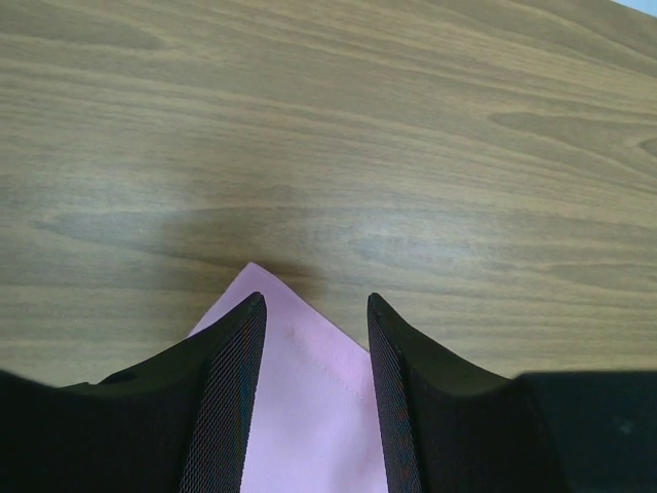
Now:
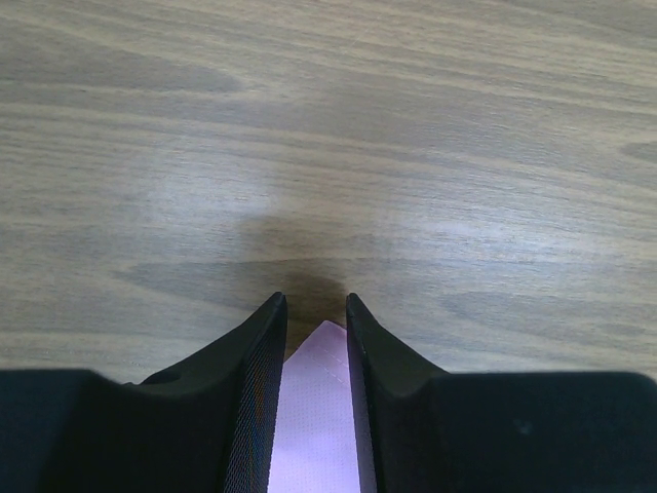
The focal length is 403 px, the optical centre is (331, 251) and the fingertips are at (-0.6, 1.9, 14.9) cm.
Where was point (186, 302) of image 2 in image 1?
[113, 251]
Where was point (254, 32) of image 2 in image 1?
out of view
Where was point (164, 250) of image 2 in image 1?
[91, 199]
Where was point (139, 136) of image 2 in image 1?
[60, 86]
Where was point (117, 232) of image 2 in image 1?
[39, 182]
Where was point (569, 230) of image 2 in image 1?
[454, 183]
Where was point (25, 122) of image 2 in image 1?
out of view
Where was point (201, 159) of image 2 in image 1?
[126, 112]
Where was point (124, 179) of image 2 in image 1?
[45, 129]
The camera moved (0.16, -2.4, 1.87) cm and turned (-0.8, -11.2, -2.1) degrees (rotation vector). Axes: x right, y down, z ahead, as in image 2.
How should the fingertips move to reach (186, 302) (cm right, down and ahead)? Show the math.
Same point in image 1: (113, 251)
Lens distortion: small
With the camera's turn undone = (113, 251) rotated by (0.8, 11.2, 2.1) degrees = (206, 240)
Shift in y = 240 − 302 = -62 px
Pixels from centre = 240 − 251 = -11 px
Depth = (focal length × move down − pixels from centre × move ahead) / shift = (403 × (-2.4) − (-11) × 1.87) / (-62) = (-967.2 − (-20.57)) / (-62) = -946.63 / (-62) = 15.3 cm
Right of the camera = (x − centre x) × depth / focal length = (186 − 331) × 15.3 / 403 = -5.5 cm
Down from the camera = (y − centre y) × depth / focal length = (302 − 251) × 15.3 / 403 = 1.9 cm
Offset = (right, down, depth) − fingertips = (-5.5, 1.9, 15.3) − (-0.6, 1.9, 14.9) = (-4.9, 0.0, 0.4) cm
If I closed now, would that point be between the fingertips? maybe
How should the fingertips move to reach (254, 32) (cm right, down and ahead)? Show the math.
Same point in image 1: out of view, so can't triangulate
Depth ≈ 13.8 cm
Right of the camera = (x − centre x) × depth / focal length = (254 − 331) × 13.8 / 403 = -2.6 cm
Down from the camera = (y − centre y) × depth / focal length = (32 − 251) × 13.8 / 403 = -7.5 cm
Offset = (right, down, depth) − fingertips = (-2.6, -7.5, 13.8) − (-0.6, 1.9, 14.9) = (-2.0, -9.4, -1.1) cm
If I closed now, would that point be between the fingertips? no
